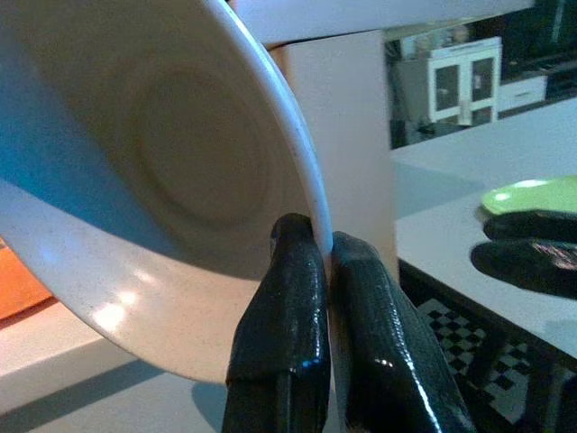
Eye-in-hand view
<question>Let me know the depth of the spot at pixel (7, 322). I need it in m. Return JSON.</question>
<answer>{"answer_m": 0.38}</answer>
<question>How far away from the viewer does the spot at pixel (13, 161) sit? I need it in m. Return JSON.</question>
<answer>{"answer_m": 0.15}</answer>
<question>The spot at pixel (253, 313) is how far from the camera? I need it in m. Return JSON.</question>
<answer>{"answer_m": 0.06}</answer>
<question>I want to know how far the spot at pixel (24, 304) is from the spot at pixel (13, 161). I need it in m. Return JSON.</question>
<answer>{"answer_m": 0.33}</answer>
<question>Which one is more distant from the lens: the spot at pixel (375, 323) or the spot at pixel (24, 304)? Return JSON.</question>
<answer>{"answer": "spot at pixel (24, 304)"}</answer>
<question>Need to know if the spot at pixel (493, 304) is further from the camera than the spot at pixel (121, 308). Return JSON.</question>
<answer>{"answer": true}</answer>
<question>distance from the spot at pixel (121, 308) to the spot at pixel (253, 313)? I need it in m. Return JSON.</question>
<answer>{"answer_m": 0.12}</answer>
